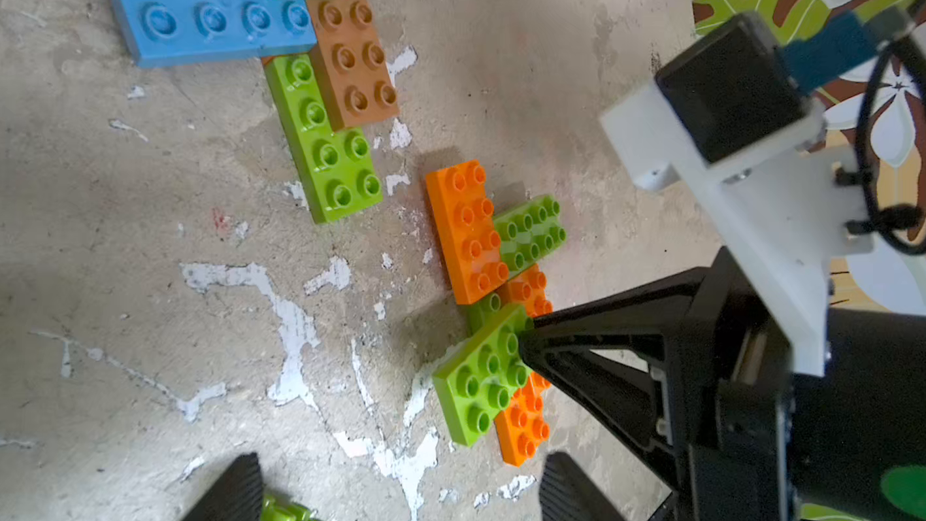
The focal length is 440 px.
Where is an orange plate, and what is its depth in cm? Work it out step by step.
Location: (463, 208)
Endpoints: (452, 166), (483, 295)
Size in the image = sqrt((483 - 452)**2 + (295 - 166)**2) = 133 px
Real size ~ 6.1 cm
Distance from the camera = focal length * real size / size in the image = 440 * 6.1 / 133 = 20.2 cm
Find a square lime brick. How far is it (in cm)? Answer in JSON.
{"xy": [332, 157], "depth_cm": 17.9}
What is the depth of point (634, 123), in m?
0.139
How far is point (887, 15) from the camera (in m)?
0.106
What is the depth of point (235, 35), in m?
0.150
